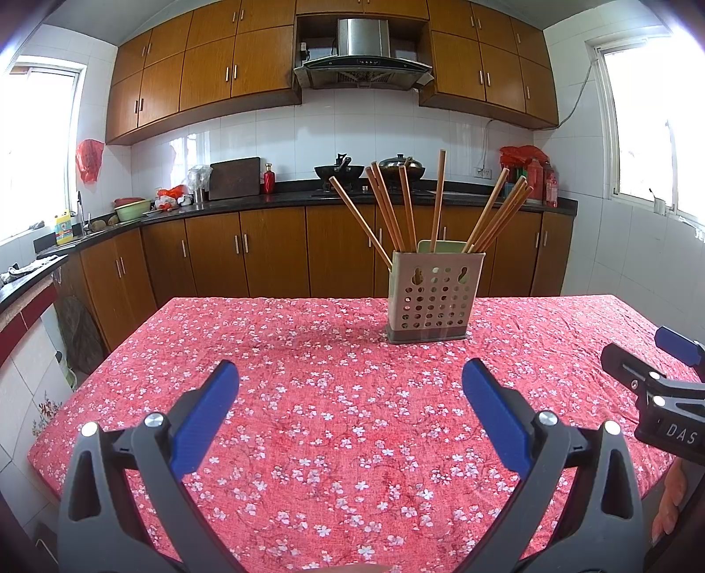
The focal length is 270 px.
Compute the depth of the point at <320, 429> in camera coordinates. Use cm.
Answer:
about 25.0 centimetres
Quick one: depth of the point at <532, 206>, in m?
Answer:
about 1.442 metres
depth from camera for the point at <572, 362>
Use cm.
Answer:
about 30.9 centimetres
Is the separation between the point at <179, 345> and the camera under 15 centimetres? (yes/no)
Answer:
no
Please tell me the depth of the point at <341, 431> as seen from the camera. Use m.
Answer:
about 0.248 metres
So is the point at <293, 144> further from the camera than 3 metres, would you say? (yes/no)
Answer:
no
